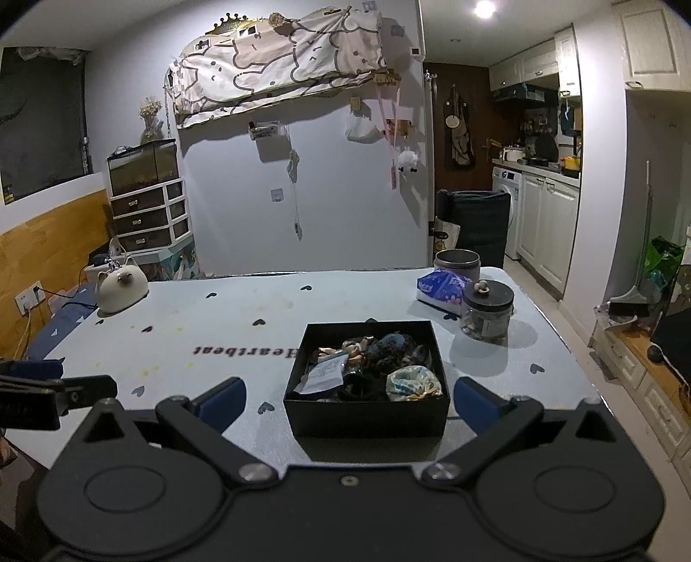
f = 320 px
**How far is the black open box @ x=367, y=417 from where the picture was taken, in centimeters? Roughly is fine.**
About 36 cm from the camera.

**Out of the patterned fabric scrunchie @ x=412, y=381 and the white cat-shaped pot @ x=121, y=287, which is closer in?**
The patterned fabric scrunchie is closest.

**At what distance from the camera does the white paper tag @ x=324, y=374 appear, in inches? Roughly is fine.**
I'd estimate 17 in.

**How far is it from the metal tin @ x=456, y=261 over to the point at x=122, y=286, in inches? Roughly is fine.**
I'd say 36 in.

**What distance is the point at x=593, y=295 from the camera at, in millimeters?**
1529 mm from the camera.

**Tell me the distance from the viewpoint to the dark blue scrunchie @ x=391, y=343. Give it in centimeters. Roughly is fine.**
47 cm, roughly.

